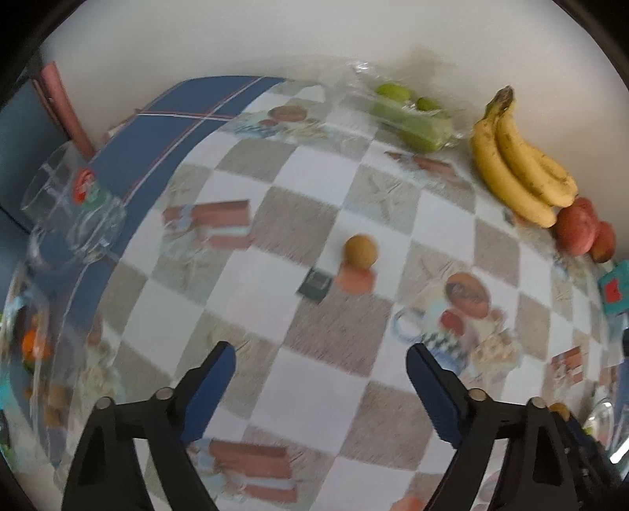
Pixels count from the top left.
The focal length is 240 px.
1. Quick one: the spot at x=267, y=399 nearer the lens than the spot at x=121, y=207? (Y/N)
Y.
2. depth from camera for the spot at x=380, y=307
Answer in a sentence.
It's 17.3 centimeters away.
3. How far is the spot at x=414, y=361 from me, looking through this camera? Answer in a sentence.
Its depth is about 9.7 centimeters.
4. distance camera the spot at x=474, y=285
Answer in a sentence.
It's about 18.2 centimeters away.
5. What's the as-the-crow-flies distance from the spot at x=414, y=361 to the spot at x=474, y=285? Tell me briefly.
Straight line: 13.2 centimeters.
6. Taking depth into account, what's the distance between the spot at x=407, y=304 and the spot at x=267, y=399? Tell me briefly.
About 12.3 centimeters apart.
